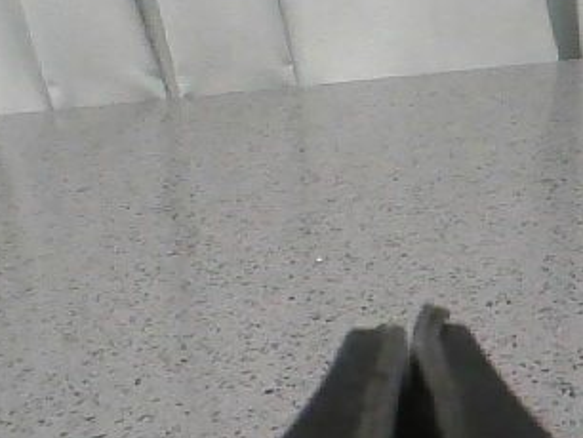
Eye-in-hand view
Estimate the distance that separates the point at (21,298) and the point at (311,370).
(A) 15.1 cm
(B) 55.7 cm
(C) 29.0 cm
A
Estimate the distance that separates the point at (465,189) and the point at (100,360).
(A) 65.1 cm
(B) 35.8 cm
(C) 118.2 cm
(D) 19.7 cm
D
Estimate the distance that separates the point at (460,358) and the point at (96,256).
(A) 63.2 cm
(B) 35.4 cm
B
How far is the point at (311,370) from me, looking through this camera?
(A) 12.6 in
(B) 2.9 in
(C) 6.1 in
A
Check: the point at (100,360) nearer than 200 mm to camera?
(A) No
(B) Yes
A
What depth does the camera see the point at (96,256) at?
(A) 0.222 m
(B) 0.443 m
B
